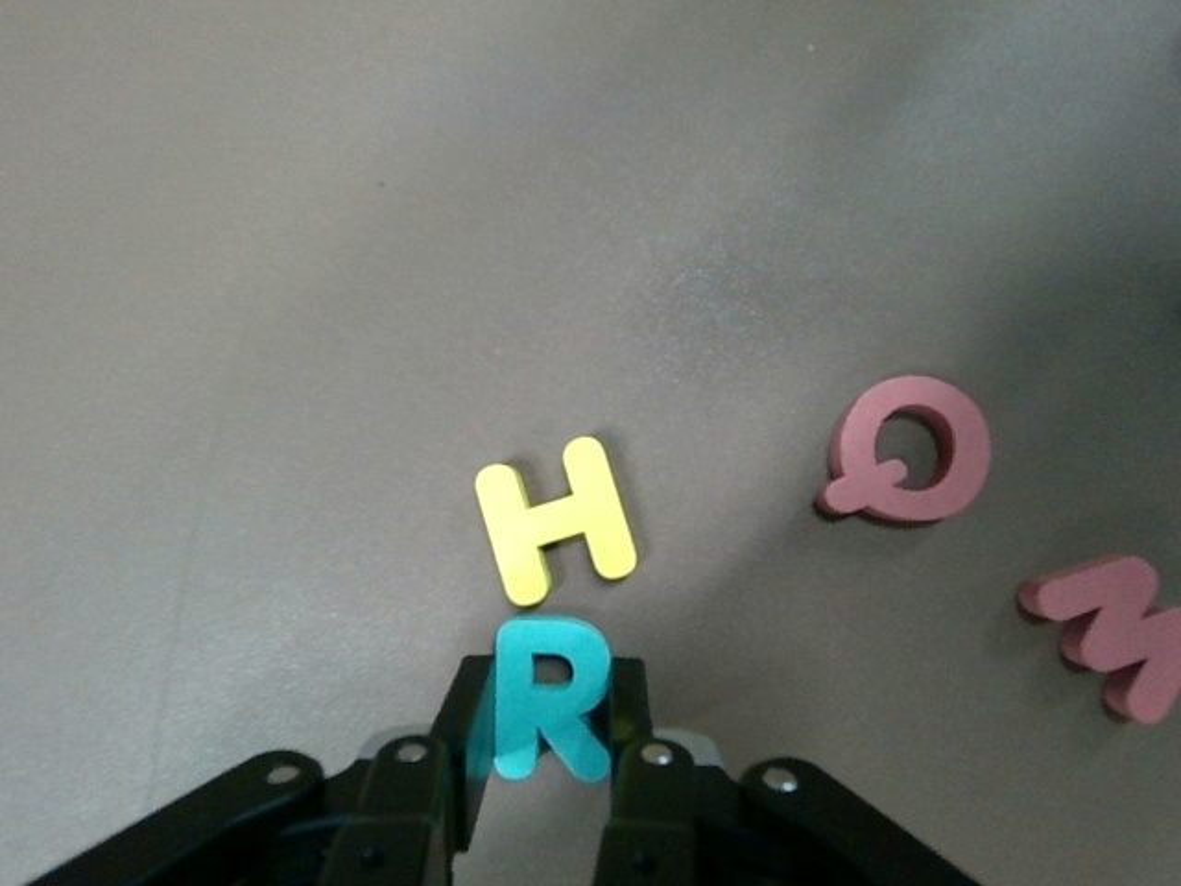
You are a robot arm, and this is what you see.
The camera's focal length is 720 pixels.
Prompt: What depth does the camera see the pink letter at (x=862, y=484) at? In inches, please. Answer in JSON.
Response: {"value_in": 6.0}

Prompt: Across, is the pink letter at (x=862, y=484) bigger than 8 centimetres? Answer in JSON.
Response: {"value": false}

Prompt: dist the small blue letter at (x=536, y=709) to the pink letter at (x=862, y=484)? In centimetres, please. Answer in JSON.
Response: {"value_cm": 8.4}

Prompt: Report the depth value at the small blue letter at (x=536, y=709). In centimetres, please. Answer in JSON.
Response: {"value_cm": 15.0}

